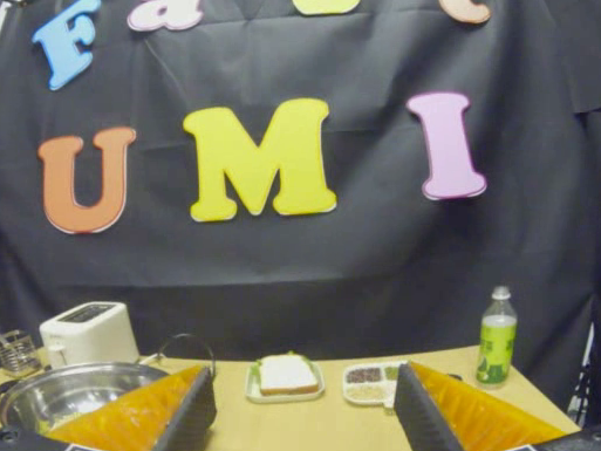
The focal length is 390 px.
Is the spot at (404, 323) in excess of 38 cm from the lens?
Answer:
Yes
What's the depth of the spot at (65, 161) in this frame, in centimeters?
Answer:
88.4 cm
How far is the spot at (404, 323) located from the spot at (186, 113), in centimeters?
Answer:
82.5 cm
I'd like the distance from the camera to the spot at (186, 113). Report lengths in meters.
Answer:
0.915 m
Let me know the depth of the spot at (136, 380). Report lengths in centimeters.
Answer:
49.2 cm
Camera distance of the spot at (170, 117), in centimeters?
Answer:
91.6 cm
